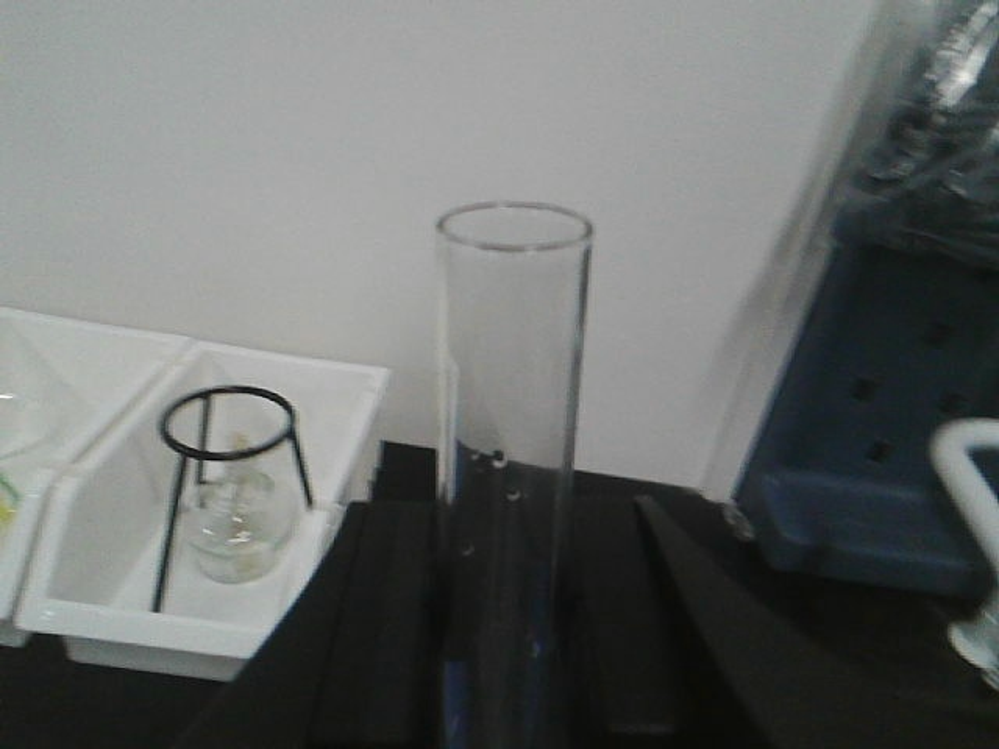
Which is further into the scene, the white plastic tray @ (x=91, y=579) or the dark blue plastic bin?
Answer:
dark blue plastic bin
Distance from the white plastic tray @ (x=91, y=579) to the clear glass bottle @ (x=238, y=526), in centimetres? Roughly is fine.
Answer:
9
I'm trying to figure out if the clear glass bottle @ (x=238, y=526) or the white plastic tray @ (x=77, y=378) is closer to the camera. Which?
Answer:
clear glass bottle
